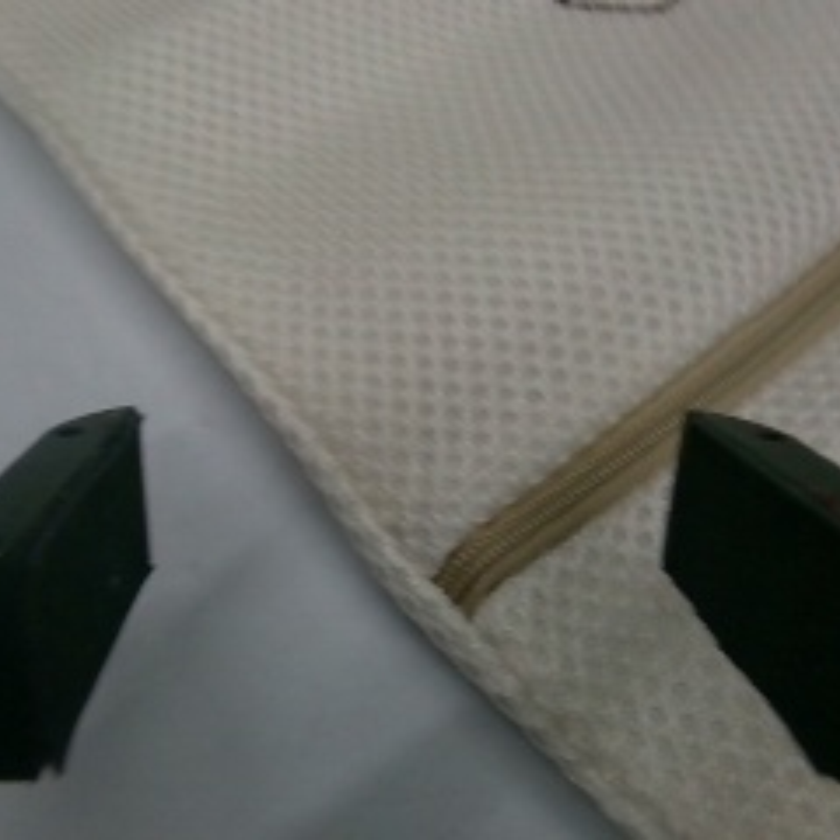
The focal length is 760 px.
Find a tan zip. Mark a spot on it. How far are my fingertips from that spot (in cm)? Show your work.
Where the fingertips would meet: pixel (401, 471), depth ≈ 11.4 cm
Tan zip: pixel (617, 463), depth ≈ 12.3 cm
Ahead = object depth - fingertip depth = 12.3 - 11.4 = 0.9 cm
Right of the fingertips ≈ 3.6 cm
Down from the fingertips ≈ 0.0 cm
Total distance = sqrt(ahead^2 + right^2 + down^2) = sqrt(0.9^2 + 3.6^2 + 0.0^2) = 3.7 cm
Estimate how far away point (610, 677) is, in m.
0.098
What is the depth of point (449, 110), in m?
0.164
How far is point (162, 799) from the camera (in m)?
0.101
